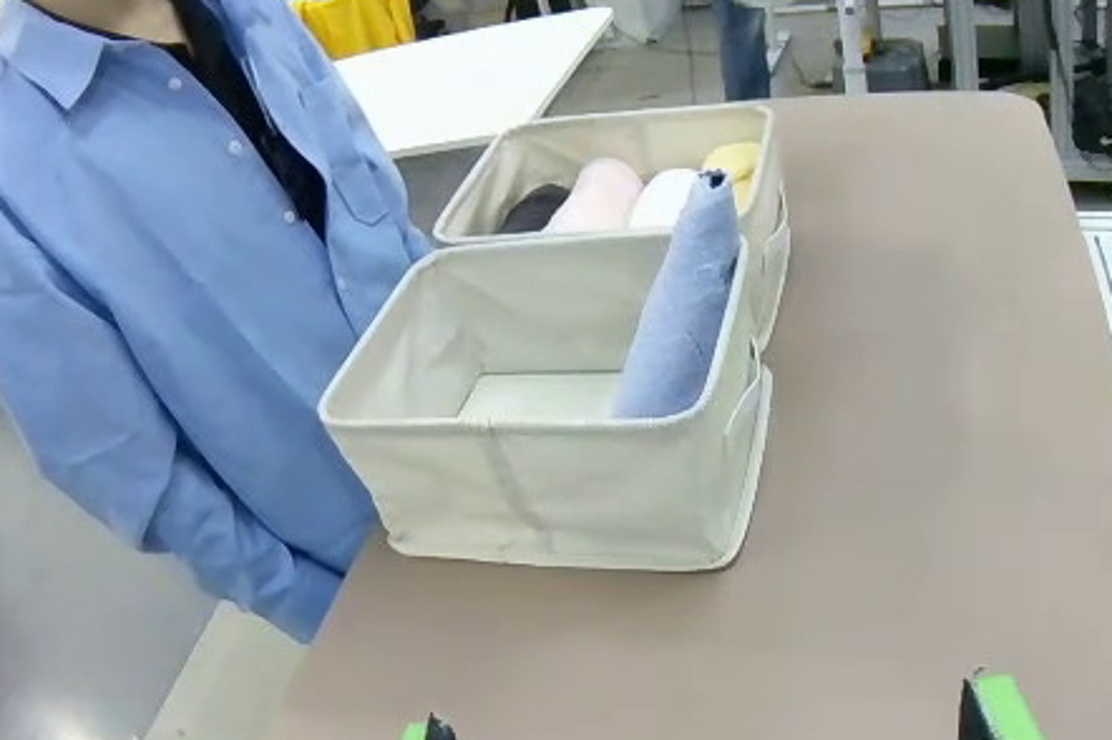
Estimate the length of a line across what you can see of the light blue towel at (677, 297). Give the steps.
Real size ≈ 5.3 cm
Endpoints: (653, 290), (723, 311)
Apparent size = √((723 − 653)² + (311 − 290)²) = 73 px
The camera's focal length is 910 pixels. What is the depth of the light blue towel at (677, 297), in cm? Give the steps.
Depth = focal length × real size / apparent size = 910 × 5.3 / 73 = 66.1 cm
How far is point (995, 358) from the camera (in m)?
0.713
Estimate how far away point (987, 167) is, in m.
0.925
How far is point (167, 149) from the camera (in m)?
0.562
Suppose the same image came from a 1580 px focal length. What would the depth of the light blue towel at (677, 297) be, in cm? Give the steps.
Depth = focal length × real size / apparent size = 1580 × 5.3 / 73 = 114.7 cm
